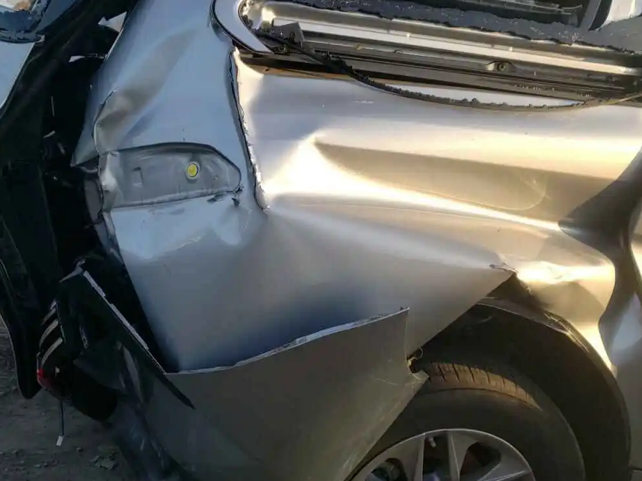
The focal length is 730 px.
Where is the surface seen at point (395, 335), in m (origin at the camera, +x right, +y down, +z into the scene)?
(0.17, 0.22, 1.70)

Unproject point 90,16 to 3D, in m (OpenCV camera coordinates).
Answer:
(-0.66, -0.64, 2.08)

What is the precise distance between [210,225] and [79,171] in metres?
0.67

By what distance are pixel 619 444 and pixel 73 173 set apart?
5.91 ft

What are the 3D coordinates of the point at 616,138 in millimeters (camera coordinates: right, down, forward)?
(792, -273, 1987)

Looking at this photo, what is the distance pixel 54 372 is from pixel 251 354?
0.91 meters

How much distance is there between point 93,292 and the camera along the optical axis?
1.86 m

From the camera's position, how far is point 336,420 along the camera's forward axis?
5.85 ft

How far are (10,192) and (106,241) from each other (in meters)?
0.45

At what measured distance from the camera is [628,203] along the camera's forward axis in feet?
6.55

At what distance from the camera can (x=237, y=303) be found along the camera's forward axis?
172 centimetres

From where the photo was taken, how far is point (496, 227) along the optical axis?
1.88 m

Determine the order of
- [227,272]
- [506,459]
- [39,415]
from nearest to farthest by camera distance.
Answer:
[227,272] < [506,459] < [39,415]

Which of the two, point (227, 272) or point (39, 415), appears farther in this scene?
point (39, 415)

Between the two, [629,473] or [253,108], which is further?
[629,473]

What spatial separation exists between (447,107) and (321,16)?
400 millimetres

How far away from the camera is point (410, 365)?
1844 mm

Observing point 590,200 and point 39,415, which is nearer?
point 590,200

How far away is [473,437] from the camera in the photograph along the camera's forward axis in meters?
2.04

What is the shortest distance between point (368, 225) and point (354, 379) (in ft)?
1.21

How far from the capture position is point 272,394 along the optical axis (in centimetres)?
173

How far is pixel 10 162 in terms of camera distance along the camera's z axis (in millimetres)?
2179

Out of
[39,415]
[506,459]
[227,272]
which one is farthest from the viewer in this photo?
[39,415]
